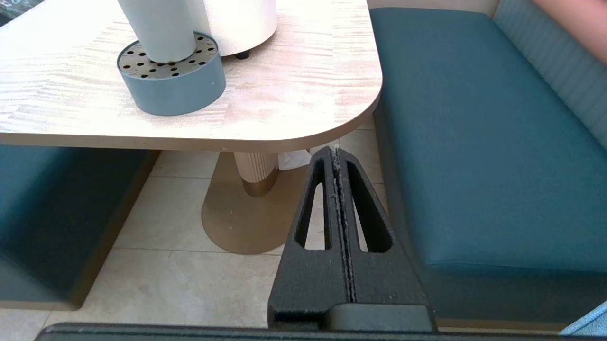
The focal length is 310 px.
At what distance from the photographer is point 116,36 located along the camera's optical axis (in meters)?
0.51

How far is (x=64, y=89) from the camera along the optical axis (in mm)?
410

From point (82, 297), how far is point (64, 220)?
0.28 meters

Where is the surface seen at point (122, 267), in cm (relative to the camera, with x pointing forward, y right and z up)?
(100.2, -60.4, -31.6)

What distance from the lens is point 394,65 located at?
3.261ft

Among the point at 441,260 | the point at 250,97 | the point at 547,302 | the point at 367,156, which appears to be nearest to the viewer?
the point at 250,97

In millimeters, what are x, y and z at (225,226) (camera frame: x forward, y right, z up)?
(1104, -290, -198)

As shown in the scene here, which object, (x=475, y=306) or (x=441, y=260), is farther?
(x=475, y=306)

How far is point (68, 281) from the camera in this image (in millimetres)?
842

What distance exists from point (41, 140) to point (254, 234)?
30.92 inches

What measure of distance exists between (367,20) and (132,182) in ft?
3.29

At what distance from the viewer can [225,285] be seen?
0.97m

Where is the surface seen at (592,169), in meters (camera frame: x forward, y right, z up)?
(0.698, 0.665, 0.005)

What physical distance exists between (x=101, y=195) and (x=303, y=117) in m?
0.88

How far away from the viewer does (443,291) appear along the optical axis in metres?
0.65

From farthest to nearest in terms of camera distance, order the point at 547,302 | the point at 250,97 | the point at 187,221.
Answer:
the point at 187,221
the point at 547,302
the point at 250,97

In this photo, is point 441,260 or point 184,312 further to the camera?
point 184,312

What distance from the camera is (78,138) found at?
35.0 centimetres

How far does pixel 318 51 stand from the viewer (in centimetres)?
46.5

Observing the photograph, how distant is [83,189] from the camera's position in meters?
0.87

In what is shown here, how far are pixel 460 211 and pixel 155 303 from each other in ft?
2.95

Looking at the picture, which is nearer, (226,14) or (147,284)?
(226,14)

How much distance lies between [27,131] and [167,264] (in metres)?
0.76
